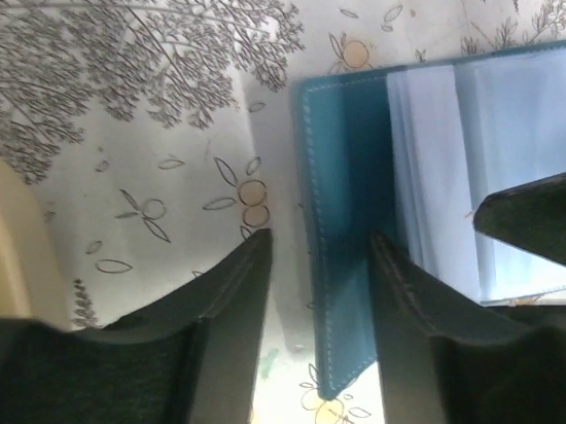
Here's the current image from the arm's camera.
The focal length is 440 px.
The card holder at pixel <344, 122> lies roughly 3.9 centimetres from the fingertips.
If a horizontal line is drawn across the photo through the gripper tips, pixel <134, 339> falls below it.
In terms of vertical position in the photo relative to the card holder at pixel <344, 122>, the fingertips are further down.
